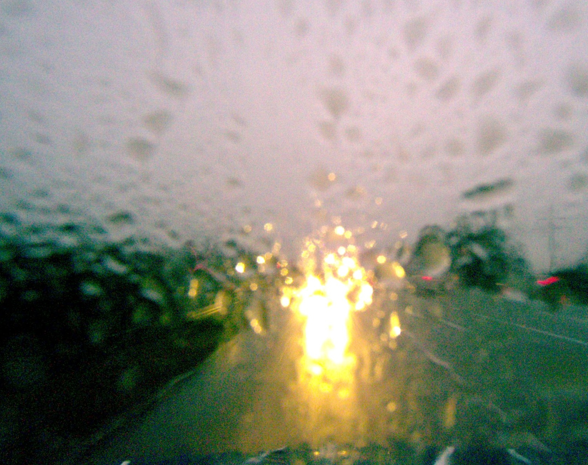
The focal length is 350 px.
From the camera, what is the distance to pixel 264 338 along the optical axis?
343 inches

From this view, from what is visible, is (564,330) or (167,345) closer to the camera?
(167,345)

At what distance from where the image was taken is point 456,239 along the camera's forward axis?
194 ft

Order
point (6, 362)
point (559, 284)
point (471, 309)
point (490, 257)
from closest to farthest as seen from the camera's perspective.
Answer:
point (6, 362), point (471, 309), point (559, 284), point (490, 257)

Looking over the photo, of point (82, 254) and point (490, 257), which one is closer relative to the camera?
point (82, 254)

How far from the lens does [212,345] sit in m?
7.83

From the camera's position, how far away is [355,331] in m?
9.40

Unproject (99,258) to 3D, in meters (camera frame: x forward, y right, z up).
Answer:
(12.61, -6.50, -0.95)

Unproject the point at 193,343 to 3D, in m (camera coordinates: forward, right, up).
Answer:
(8.29, -2.33, -2.65)

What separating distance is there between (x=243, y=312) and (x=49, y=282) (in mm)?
5995

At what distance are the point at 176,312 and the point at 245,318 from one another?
3.98 meters

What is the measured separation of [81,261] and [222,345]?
527 cm

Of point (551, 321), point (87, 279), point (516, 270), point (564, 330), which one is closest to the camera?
point (564, 330)

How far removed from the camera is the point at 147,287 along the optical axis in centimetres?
1365

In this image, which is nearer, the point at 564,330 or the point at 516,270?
the point at 564,330

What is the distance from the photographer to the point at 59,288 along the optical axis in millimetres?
9441

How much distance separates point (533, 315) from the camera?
10.8 metres

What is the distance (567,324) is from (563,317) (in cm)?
152

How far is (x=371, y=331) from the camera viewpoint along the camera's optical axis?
936 cm

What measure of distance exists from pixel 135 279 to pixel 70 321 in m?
2.83

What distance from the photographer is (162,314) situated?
14526mm

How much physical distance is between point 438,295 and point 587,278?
1498cm

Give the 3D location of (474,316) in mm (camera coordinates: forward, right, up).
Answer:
(11274, 6348, -2905)
